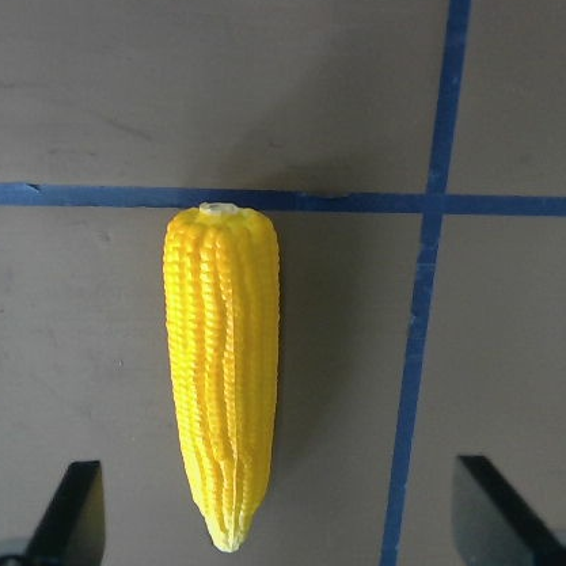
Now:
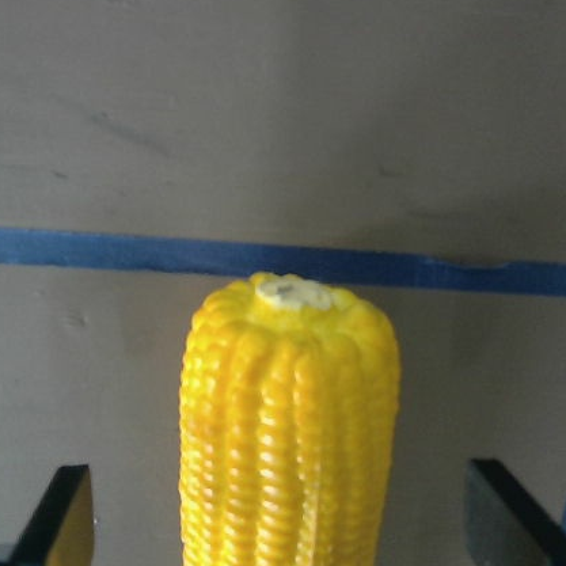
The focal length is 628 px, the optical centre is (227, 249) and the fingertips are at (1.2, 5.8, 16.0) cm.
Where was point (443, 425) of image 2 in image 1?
[323, 295]
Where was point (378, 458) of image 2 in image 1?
[267, 293]
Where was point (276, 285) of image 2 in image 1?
[209, 205]
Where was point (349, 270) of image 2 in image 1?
[258, 202]
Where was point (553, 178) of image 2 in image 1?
[368, 143]
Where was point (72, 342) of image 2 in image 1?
[102, 251]
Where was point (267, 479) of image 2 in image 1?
[207, 300]
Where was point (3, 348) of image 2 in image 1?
[63, 256]
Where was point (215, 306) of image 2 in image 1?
[178, 217]
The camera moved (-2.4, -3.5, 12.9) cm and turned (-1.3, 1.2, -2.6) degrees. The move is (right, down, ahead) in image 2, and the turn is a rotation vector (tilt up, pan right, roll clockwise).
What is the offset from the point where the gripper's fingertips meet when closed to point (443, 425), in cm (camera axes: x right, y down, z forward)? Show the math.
In image 1: (323, 295)
Lens distortion: small
Without the rotation = (323, 295) rotated by (1.3, -1.2, 2.6) degrees = (308, 285)
Parallax in y = 285 - 425 = -140 px
Pixels from centre = 285 - 249 = 36 px
Depth = (focal length * move down - pixels from centre * move ahead) / parallax = (628 * (-3.5) - 36 * 12.9) / (-140) = (-2198 - 464.4) / (-140) = -2662.4 / (-140) = 19.0 cm
Right of the camera = (x - centre x) * depth / focal length = (443 - 227) * 19.0 / 628 = 6.5 cm
Down from the camera = (y - centre y) * depth / focal length = (425 - 249) * 19.0 / 628 = 5.3 cm
Offset = (right, down, depth) - fingertips = (6.5, 5.3, 19.0) - (1.2, 5.8, 16.0) = (5.3, -0.5, 3.0) cm
Between the fingers? no
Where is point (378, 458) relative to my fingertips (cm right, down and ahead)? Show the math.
In image 1: (267, 293)
Lens distortion: small
Without the rotation = (267, 293) rotated by (1.3, -1.2, 2.6) degrees = (252, 280)
Parallax in y = 280 - 458 = -178 px
Pixels from centre = 280 - 249 = 31 px
Depth = (focal length * move down - pixels from centre * move ahead) / parallax = (628 * (-3.5) - 31 * 12.9) / (-178) = (-2198 - 399.9) / (-178) = -2597.9 / (-178) = 14.6 cm
Right of the camera = (x - centre x) * depth / focal length = (378 - 227) * 14.6 / 628 = 3.5 cm
Down from the camera = (y - centre y) * depth / focal length = (458 - 249) * 14.6 / 628 = 4.9 cm
Offset = (right, down, depth) - fingertips = (3.5, 4.9, 14.6) - (1.2, 5.8, 16.0) = (2.3, -0.9, -1.4) cm
Between the fingers? maybe
